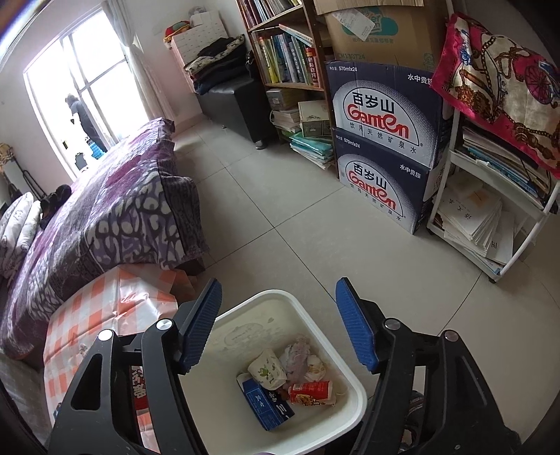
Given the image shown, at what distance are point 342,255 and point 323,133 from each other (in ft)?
1.534

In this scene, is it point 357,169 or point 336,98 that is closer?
point 336,98

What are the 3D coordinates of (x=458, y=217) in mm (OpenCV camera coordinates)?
(487, -29, 440)

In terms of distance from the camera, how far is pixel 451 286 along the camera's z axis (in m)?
0.438

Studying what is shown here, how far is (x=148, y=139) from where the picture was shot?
2.703ft

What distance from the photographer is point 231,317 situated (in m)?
0.287

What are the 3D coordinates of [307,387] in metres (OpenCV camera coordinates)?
(0.056, 0.329, 0.357)

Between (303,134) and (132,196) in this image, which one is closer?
(132,196)

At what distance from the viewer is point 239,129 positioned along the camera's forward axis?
3.836 feet

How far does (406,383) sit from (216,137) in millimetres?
1741

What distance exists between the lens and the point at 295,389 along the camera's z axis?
0.357 meters

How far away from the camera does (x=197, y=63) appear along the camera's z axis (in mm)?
1166

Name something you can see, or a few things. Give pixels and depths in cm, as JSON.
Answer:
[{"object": "bookshelf", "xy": [287, 59], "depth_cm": 69.4}, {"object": "bin", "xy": [356, 395], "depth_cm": 17.6}, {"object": "paper cup", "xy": [267, 371], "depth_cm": 38.6}, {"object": "blue carton", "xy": [267, 406], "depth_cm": 33.6}, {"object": "red wrapper", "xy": [310, 391], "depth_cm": 34.8}]

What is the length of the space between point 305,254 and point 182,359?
1.941ft

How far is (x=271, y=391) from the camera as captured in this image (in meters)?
0.376

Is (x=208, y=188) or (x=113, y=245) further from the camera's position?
(x=208, y=188)

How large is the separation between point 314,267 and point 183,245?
364mm

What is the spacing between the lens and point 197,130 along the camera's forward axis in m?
1.858
